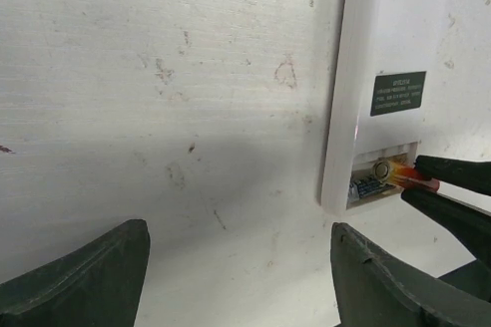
**Question:** Which way should I jog the tool to line it up with the small black sticker, left or right?
**Answer:** Right

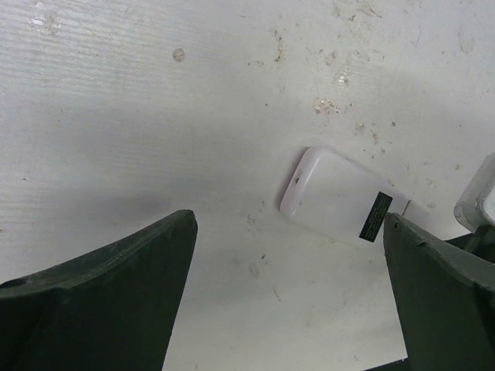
**Question:** Which way should I jog the tool to line it up with the small black sticker, left or right?
**Answer:** Right

